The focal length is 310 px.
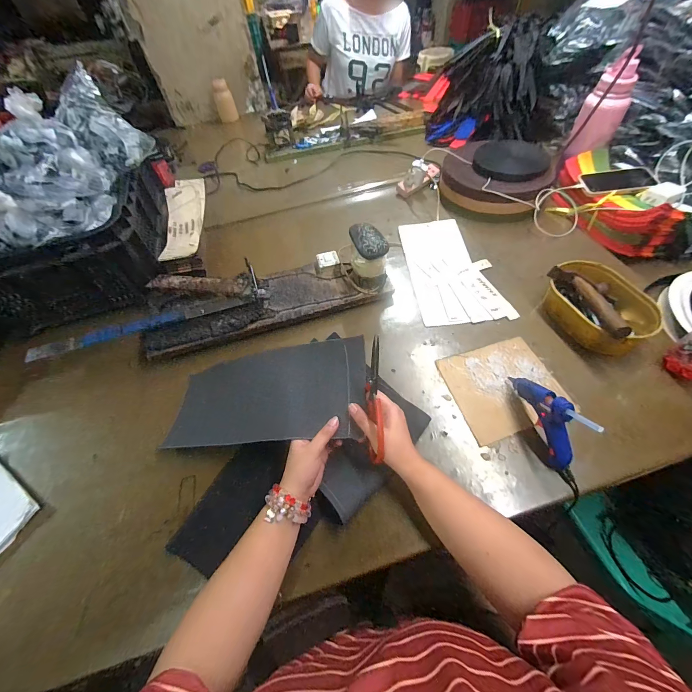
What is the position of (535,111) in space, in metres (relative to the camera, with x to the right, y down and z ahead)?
(0.546, -0.675, 0.884)

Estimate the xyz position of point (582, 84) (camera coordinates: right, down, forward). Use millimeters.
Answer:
(612, -678, 797)

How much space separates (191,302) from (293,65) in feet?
7.435

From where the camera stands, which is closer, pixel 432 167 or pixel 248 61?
pixel 432 167

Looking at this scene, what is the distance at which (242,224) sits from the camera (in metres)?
0.831

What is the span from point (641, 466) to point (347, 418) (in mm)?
429

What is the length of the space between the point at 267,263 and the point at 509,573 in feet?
2.430

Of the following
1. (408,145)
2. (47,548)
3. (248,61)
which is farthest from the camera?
(248,61)

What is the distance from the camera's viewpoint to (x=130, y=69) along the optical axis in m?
1.308

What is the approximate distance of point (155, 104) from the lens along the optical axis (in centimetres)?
144.7

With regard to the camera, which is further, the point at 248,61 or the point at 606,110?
the point at 248,61

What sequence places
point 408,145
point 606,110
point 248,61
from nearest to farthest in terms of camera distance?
point 606,110, point 408,145, point 248,61

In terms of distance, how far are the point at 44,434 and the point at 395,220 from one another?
0.865m

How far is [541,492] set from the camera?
436mm

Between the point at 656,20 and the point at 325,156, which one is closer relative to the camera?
the point at 656,20

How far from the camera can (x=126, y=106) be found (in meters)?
1.370

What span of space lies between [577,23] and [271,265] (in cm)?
96.6

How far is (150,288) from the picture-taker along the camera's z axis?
0.646 m

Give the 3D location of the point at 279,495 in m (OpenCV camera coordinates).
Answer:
(-0.085, 0.192, 0.395)

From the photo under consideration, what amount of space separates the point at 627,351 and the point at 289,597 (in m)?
0.669

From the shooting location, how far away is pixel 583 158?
0.719 m

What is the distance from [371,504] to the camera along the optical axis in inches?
17.46

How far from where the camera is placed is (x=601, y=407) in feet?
1.700
